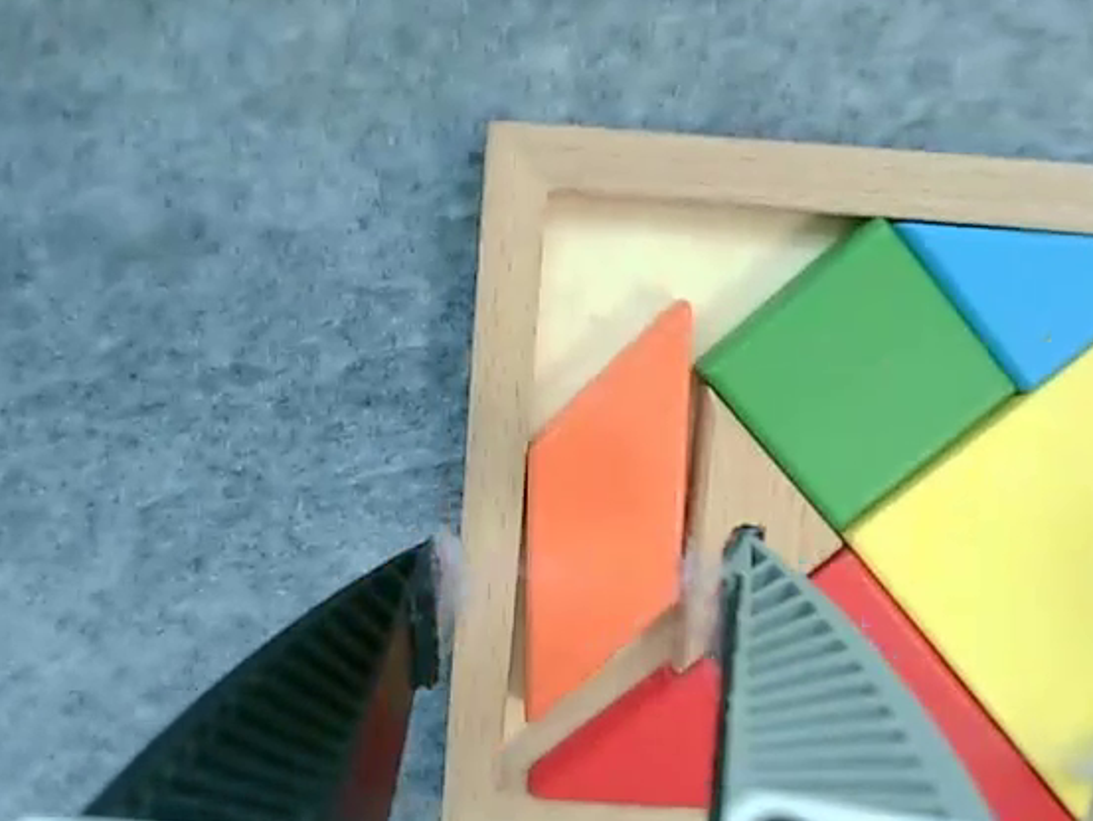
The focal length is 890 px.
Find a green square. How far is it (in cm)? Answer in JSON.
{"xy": [846, 366], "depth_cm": 13.9}
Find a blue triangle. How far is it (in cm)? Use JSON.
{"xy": [1028, 289], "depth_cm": 13.7}
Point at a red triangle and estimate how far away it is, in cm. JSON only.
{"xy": [651, 744], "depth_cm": 15.2}
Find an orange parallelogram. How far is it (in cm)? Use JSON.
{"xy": [605, 507], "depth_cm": 14.4}
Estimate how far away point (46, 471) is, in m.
0.153
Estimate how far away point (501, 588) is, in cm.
15.0
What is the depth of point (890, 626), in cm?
14.7
